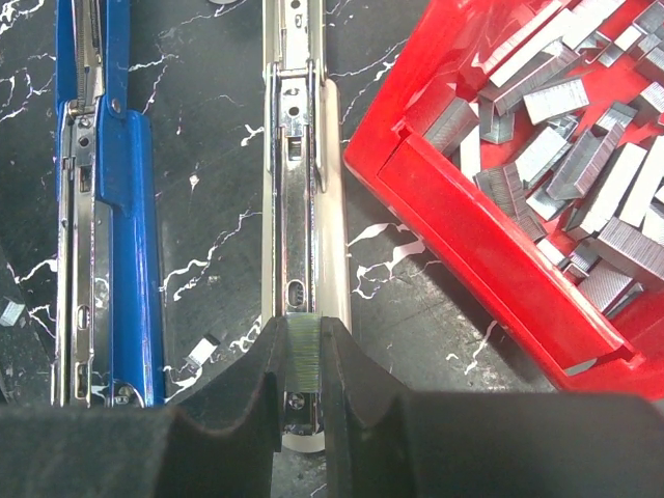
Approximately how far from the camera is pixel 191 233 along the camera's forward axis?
0.197m

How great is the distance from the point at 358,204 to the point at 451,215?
0.052 meters

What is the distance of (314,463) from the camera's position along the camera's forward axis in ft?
0.584

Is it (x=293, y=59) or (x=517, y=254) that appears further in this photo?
(x=293, y=59)

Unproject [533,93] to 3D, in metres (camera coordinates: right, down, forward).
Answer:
(0.077, -0.060, 0.176)

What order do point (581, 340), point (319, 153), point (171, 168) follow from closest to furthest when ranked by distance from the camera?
point (581, 340), point (319, 153), point (171, 168)

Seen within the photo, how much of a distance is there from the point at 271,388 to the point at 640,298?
144mm

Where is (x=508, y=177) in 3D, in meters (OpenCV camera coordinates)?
(0.063, -0.026, 0.165)

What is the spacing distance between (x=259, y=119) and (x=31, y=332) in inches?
5.73

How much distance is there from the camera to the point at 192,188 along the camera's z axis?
199 mm

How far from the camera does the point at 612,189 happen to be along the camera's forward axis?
0.168 metres

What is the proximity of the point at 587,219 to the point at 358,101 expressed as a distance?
0.335ft

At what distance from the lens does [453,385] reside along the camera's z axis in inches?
7.02

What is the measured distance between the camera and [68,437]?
3.4 cm

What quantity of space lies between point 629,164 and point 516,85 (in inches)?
1.98

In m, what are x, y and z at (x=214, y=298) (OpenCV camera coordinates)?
(-0.051, 0.021, 0.192)

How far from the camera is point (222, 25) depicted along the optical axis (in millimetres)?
209

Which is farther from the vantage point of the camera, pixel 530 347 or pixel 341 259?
pixel 341 259

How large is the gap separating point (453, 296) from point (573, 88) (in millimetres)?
94

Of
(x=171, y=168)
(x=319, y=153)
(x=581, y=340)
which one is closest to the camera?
(x=581, y=340)

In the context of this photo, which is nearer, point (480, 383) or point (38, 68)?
point (480, 383)

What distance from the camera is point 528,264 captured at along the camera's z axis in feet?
0.460

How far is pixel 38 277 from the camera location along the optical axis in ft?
0.657
